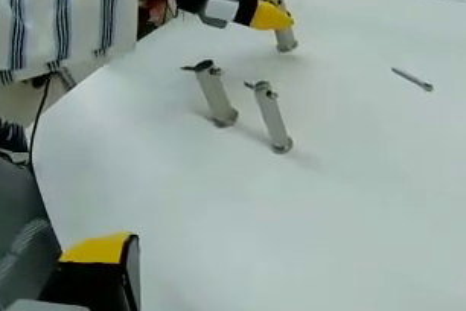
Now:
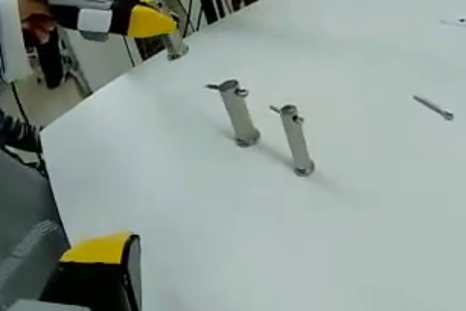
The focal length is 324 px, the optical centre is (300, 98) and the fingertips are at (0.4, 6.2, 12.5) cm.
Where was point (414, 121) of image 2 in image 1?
[394, 95]
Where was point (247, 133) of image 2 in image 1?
[225, 113]
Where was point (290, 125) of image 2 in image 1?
[264, 102]
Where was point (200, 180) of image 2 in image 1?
[180, 164]
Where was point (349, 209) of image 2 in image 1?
[329, 186]
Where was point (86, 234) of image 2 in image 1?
[83, 234]
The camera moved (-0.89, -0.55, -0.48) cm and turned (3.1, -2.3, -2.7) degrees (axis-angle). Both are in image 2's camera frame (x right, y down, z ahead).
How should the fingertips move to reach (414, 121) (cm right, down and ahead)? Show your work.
Same point in image 1: (394, 95)
Lens distortion: small
With the camera's turn undone = (394, 95) rotated by (-3.1, 2.3, 2.7) degrees = (408, 117)
Shift in x = 408 - 414 = -6 px, too small to triangulate
Depth ~ 29.7 cm
Right of the camera ~ 10.9 cm
Down from the camera ~ 2.2 cm
From the fingertips = (right, down, depth) - fingertips = (10.9, 2.2, 29.7) - (0.4, 6.2, 12.5) = (10.5, -4.0, 17.2) cm
Between the fingers? no
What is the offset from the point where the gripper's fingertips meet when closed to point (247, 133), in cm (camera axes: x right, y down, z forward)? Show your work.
Same point in image 1: (225, 113)
Lens distortion: small
With the camera's turn undone = (225, 113) rotated by (-3.1, 2.3, 2.7) degrees = (237, 127)
Shift in x = 237 - 247 = -10 px
Pixels from centre = 237 - 300 = -63 px
Depth = (focal length * move right - pixels from centre * move ahead) / shift = (324 * (-0.89) - (-63) * (-0.48)) / (-10) = (-288.36 - 30.24) / (-10) = -318.6 / (-10) = 31.9 cm
Right of the camera = (x - centre x) * depth / focal length = (247 - 300) * 31.9 / 324 = -5.2 cm
Down from the camera = (y - centre y) * depth / focal length = (133 - 98) * 31.9 / 324 = 3.4 cm
From the fingertips = (right, down, depth) - fingertips = (-5.2, 3.4, 31.9) - (0.4, 6.2, 12.5) = (-5.6, -2.8, 19.4) cm
Between the fingers? no
